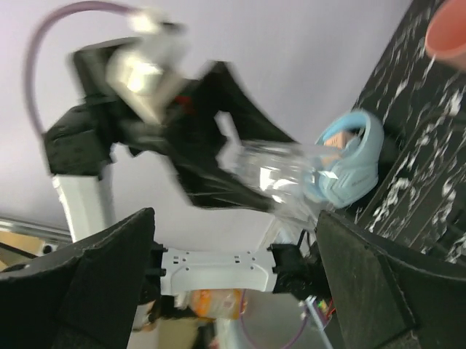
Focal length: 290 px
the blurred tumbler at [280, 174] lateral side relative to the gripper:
Right
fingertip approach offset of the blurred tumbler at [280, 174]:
7.5 centimetres
